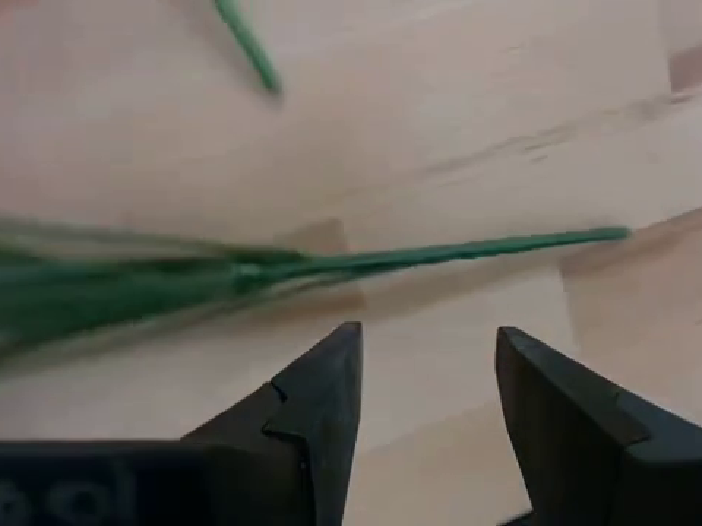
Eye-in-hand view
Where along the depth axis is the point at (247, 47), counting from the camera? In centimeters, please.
The depth is 13.6 centimeters.

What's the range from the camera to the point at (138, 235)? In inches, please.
Looks like 5.6 inches.

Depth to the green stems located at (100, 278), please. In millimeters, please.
Estimated at 142 millimeters.

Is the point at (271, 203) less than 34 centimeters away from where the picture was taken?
Yes.

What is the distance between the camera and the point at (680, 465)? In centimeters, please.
Looks like 4.6 centimeters.

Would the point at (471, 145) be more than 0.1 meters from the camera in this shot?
Yes.

